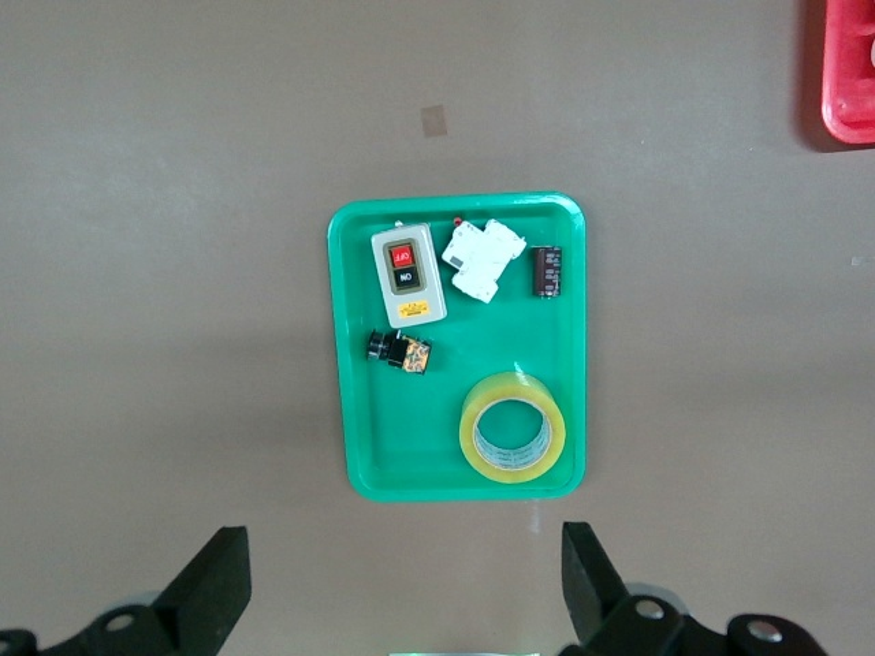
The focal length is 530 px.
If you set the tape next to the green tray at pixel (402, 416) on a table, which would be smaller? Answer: tape
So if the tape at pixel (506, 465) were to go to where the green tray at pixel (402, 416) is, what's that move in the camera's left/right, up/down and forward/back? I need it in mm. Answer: left by 115, up by 47, forward by 38
